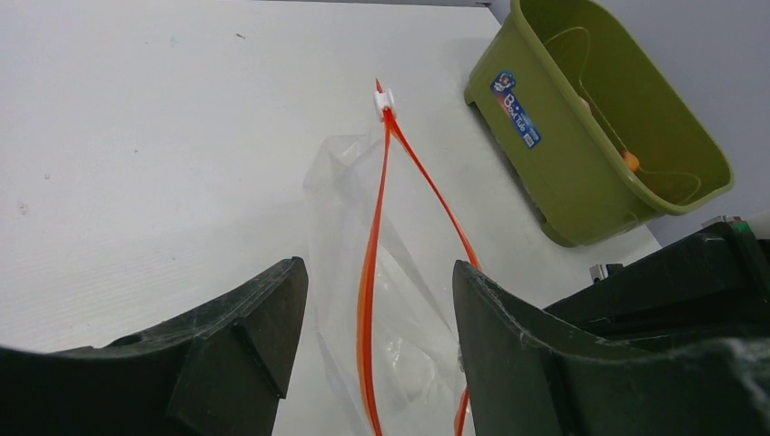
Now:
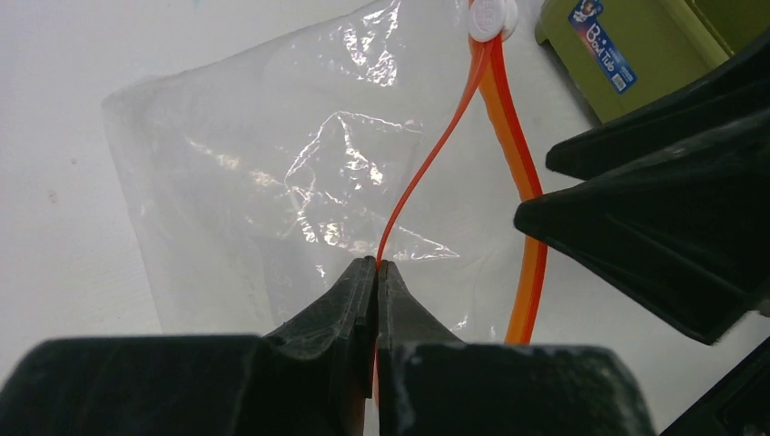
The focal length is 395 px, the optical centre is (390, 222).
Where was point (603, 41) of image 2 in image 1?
[516, 107]
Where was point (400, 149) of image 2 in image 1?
[354, 183]
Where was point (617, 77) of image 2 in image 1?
[527, 136]
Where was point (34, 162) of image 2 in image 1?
[6, 174]
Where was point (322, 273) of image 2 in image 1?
hidden
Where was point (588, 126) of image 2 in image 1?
[506, 174]
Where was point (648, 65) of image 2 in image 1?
[549, 129]
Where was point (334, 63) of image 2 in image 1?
[298, 106]
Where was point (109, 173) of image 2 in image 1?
[84, 188]
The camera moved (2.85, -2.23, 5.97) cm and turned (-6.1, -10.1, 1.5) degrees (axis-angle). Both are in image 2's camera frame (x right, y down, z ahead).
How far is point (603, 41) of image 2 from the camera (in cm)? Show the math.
Same point in image 1: (516, 107)
Lens distortion: small
Corrected for the turn = (516, 107) rotated by (6.1, 10.1, -1.5) degrees = (601, 44)
Shift in y = 44 - 41 = 3 px, too small to triangulate
Depth ≈ 44.6 cm
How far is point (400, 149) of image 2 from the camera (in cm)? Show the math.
Same point in image 1: (354, 183)
Lens distortion: small
Corrected for the turn = (354, 183) rotated by (6.1, 10.1, -1.5) degrees = (422, 140)
Shift in x = 422 - 400 = 22 px
Pixels from centre = 422 - 390 = 32 px
Depth = (focal length · move right - pixels from centre · move ahead) / shift = (395 · 2.85 - 32 · 5.97) / 22 = (1125.75 - 191.04) / 22 = 934.71 / 22 = 42.5 cm
